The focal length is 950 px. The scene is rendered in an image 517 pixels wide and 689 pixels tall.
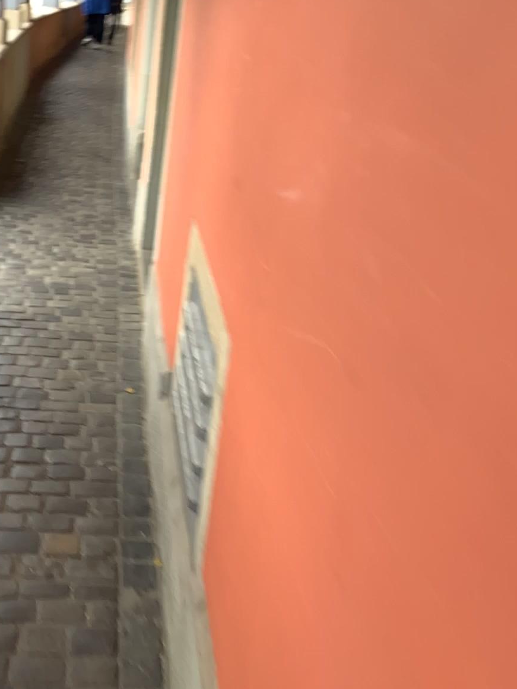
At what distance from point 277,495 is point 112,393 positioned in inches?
81.7

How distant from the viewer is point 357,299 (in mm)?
887

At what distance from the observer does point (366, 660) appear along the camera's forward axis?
0.80m

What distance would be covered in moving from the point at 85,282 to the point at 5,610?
2331mm

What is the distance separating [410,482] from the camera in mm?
720

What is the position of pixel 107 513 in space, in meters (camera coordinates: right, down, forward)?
(-0.39, 0.43, 2.49)

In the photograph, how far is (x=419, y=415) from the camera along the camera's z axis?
71 centimetres

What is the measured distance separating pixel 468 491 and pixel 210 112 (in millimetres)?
1788

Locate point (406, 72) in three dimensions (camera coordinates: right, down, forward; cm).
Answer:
(12, -23, 79)

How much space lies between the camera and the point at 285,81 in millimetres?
1310

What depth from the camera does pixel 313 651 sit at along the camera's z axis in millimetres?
967

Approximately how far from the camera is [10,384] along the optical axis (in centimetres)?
317

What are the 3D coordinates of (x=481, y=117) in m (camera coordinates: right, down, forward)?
(0.15, -0.15, 0.62)

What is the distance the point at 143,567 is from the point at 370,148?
5.33ft

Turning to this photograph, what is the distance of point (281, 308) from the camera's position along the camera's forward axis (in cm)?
123

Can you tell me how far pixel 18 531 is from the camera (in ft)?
7.73

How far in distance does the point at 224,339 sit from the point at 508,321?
119 cm
